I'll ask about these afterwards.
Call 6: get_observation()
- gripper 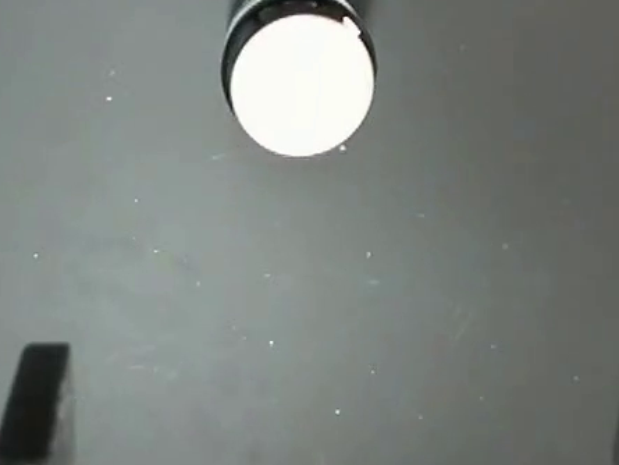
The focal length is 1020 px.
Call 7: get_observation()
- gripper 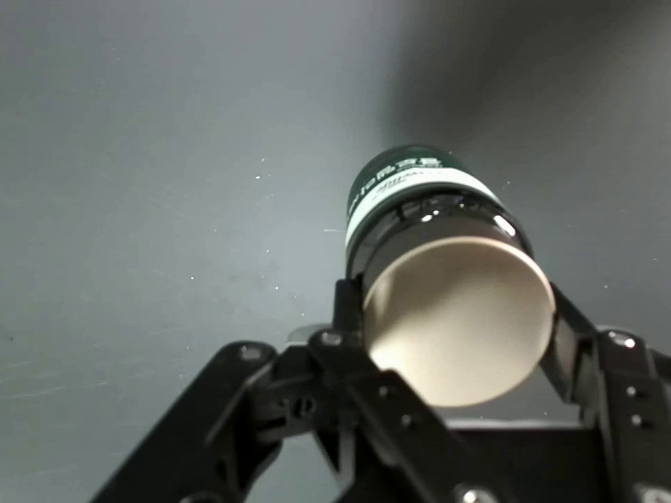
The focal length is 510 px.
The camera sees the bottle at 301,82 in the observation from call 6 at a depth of 400 millimetres.
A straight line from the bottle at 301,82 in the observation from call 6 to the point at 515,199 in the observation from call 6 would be 183 millimetres long.
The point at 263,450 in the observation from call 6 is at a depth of 585 millimetres.
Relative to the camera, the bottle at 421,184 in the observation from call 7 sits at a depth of 181 millimetres.
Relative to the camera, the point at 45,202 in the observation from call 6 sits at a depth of 527 millimetres.
